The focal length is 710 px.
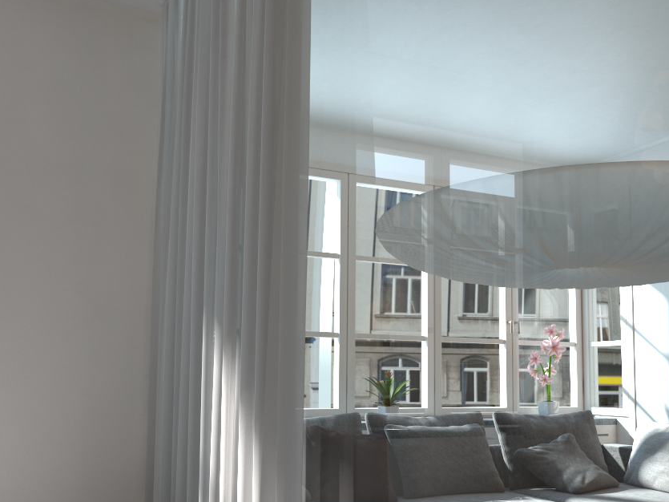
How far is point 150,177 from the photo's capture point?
11.0 ft

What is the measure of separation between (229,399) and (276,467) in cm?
45

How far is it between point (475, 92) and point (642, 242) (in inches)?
18.1

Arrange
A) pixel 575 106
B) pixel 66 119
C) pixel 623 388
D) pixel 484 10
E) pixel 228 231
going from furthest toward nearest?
pixel 66 119 → pixel 228 231 → pixel 484 10 → pixel 575 106 → pixel 623 388

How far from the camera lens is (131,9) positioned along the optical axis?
11.2 ft

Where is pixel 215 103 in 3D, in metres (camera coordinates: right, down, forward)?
(-0.39, -0.48, 2.37)

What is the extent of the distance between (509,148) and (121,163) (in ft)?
8.23

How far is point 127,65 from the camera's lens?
3387mm

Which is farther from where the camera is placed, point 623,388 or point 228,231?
point 228,231

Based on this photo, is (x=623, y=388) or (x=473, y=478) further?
(x=473, y=478)

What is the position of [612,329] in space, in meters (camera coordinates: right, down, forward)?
(0.36, 0.10, 0.91)

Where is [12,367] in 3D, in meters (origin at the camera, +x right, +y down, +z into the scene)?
(-1.36, 0.49, 2.95)

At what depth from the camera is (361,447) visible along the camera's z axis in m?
1.49

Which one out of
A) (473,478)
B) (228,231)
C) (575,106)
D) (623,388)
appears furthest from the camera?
(228,231)

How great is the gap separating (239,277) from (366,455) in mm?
824

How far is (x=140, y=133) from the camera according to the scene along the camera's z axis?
3.36m

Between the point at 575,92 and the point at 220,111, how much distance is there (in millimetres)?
1497

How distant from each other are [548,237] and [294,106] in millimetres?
878

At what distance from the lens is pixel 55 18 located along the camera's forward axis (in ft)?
10.8

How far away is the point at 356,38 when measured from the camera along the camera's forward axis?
1.69m

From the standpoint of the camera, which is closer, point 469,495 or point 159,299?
point 469,495

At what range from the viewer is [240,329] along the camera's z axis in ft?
6.85

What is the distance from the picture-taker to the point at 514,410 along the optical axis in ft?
3.48
